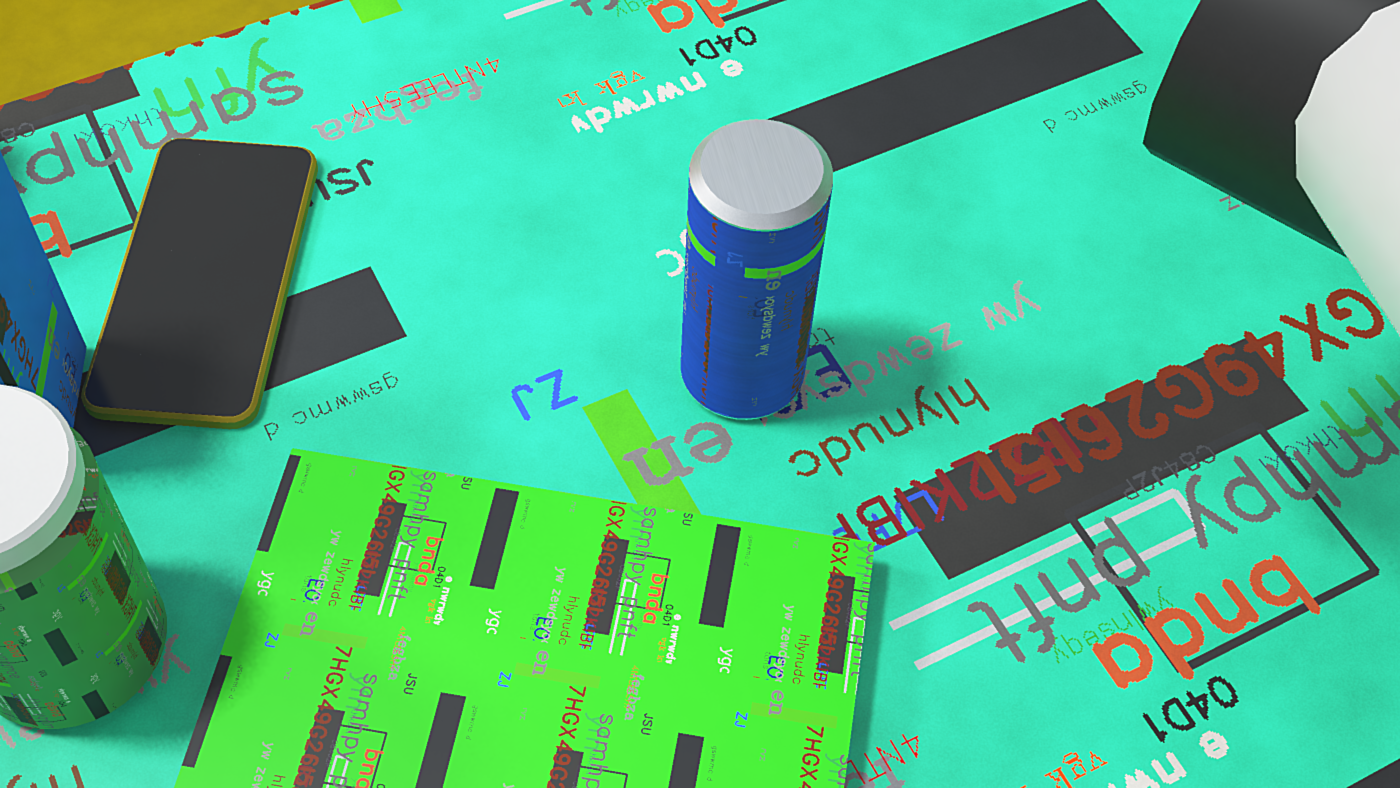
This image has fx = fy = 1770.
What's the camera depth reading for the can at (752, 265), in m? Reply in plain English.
Somewhere near 0.653 metres.
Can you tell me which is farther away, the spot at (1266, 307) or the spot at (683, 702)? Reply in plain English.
The more distant is the spot at (1266, 307).
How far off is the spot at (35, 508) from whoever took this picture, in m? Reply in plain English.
Estimated at 0.562 metres.
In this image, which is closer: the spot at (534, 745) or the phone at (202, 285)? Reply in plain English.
The nearer one is the spot at (534, 745).
